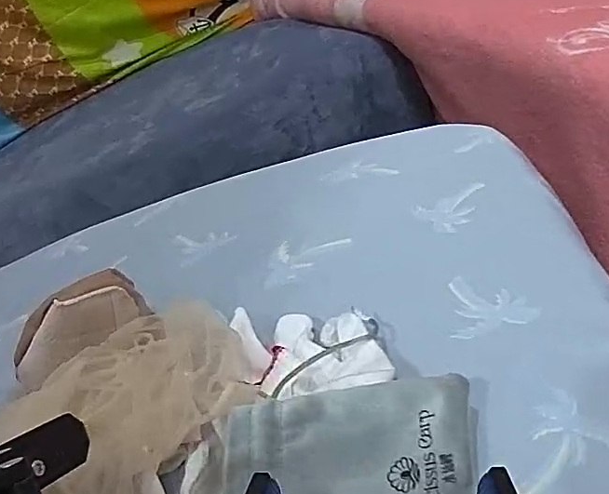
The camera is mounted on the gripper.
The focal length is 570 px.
Of the surface at (348, 365) and the surface at (296, 278), the one sitting further away is the surface at (296, 278).
Comparing the surface at (486, 237) and the surface at (420, 110), the smaller distance from the camera belongs to the surface at (486, 237).
In this photo, of the surface at (465, 240) and the surface at (28, 190), the one closer to the camera is the surface at (465, 240).
Looking through the camera, the surface at (502, 311) is about 10.4 in away.
